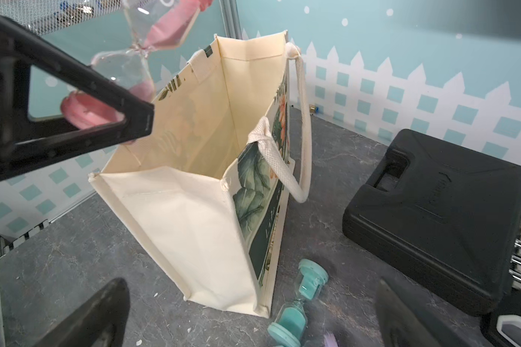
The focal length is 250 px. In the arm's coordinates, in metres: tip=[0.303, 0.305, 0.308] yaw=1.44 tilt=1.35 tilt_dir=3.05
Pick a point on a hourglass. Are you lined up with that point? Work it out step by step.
Hourglass: pixel (152, 42)
Spot straight below the gripper: below the picture
Offset right in the picture ~ -0.050 m
Offset up in the picture ~ 0.107 m
Picture right, in the arm's axes = (cos(yaw), sin(yaw)) = (cos(1.44), sin(1.44)) = (0.130, 0.991)
Picture up, in the arm's axes = (-sin(yaw), cos(yaw)) = (-0.991, 0.130)
Move = offset right * picture right + offset up * picture up = -0.050 * (0.130, 0.991) + 0.107 * (-0.991, 0.130) = (-0.113, -0.036) m
Goal = tip + move = (0.303, 0.305) + (-0.113, -0.036) = (0.190, 0.269) m
Length of the move = sqrt((-0.113)**2 + (-0.036)**2) = 0.119 m
Lined up (within 0.02 m)? 0.119 >= 0.02, so no
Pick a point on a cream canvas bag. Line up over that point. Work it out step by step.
Cream canvas bag: pixel (186, 217)
Spot straight below the gripper: below the picture
Offset right in the picture ~ -0.073 m
Offset up in the picture ~ 0.101 m
Picture right, in the arm's axes = (cos(yaw), sin(yaw)) = (cos(1.44), sin(1.44)) = (0.130, 0.991)
Picture up, in the arm's axes = (-sin(yaw), cos(yaw)) = (-0.991, 0.130)
Move = offset right * picture right + offset up * picture up = -0.073 * (0.130, 0.991) + 0.101 * (-0.991, 0.130) = (-0.110, -0.059) m
Goal = tip + move = (0.303, 0.305) + (-0.110, -0.059) = (0.193, 0.246) m
Length of the move = sqrt((-0.110)**2 + (-0.059)**2) = 0.125 m
Lined up before moving (within 0.02 m)? 0.125 >= 0.02, so no
